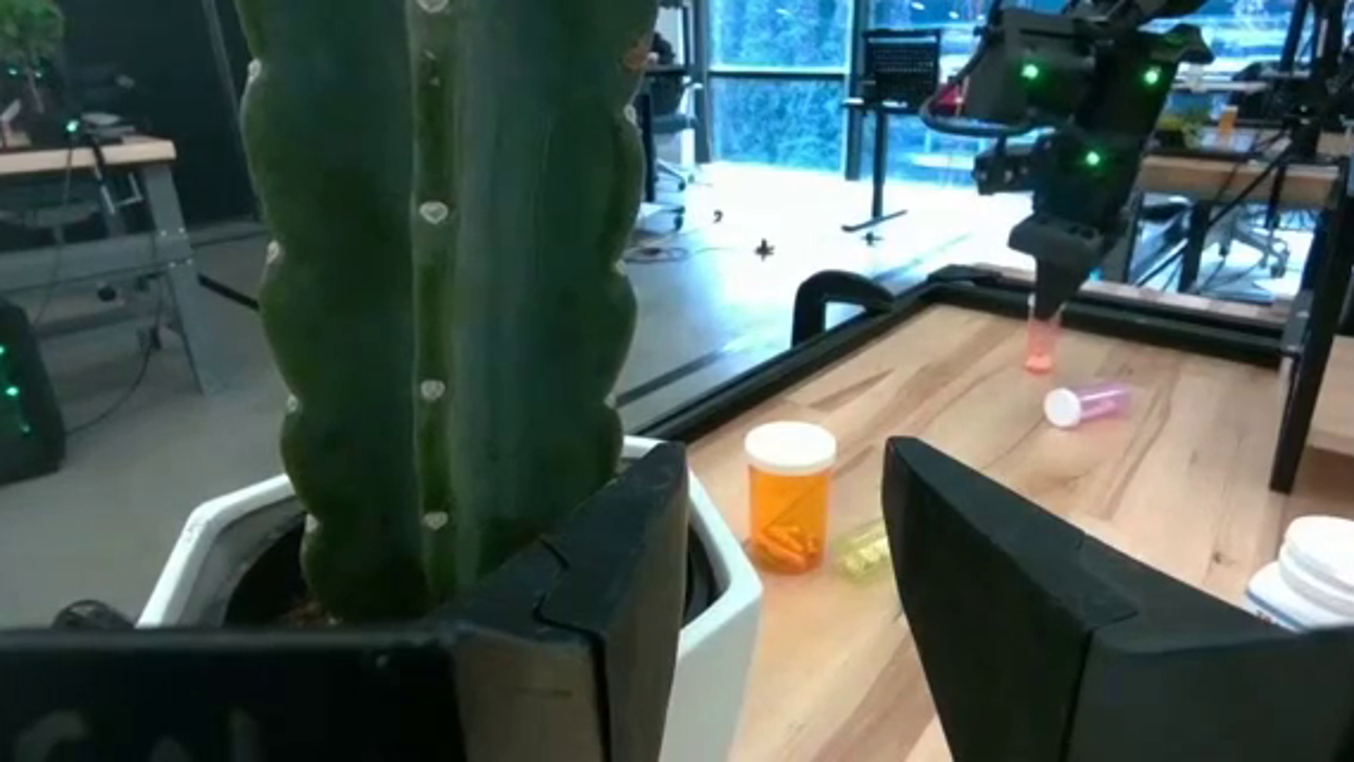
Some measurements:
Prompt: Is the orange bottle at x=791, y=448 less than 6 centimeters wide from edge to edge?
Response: yes

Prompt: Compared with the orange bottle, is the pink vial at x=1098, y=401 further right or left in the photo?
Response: right

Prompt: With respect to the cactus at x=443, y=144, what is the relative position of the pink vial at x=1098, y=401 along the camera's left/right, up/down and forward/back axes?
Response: right: 32.8 centimeters, down: 7.5 centimeters, forward: 45.3 centimeters

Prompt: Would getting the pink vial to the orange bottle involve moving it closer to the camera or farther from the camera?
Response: closer

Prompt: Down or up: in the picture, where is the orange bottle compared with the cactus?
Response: down

